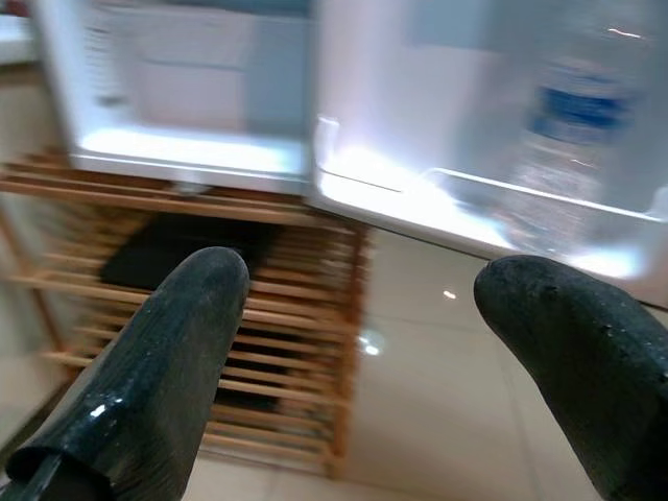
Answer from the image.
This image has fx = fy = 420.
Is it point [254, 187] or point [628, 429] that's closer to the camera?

Point [628, 429].

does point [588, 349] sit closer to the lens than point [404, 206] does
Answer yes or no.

Yes.

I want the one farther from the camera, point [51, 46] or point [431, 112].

Point [51, 46].

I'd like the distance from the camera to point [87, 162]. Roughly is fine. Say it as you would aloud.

Six hundred sixteen millimetres.

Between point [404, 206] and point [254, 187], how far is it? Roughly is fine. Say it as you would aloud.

Two hundred forty-four millimetres.

